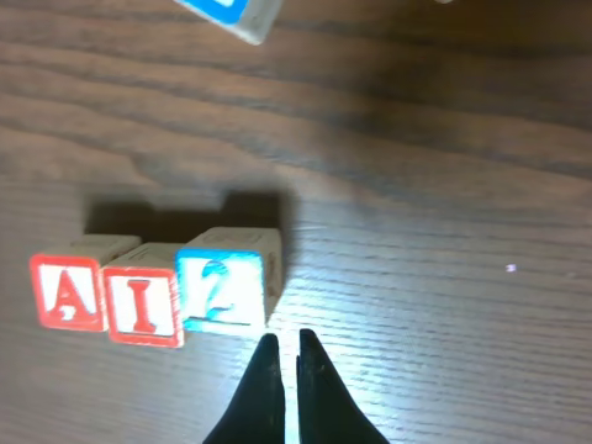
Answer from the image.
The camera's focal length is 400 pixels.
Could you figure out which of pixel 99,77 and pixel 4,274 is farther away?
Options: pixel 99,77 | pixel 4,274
pixel 4,274
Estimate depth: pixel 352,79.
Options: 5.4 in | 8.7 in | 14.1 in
5.4 in
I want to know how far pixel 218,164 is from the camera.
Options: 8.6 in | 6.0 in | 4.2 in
6.0 in
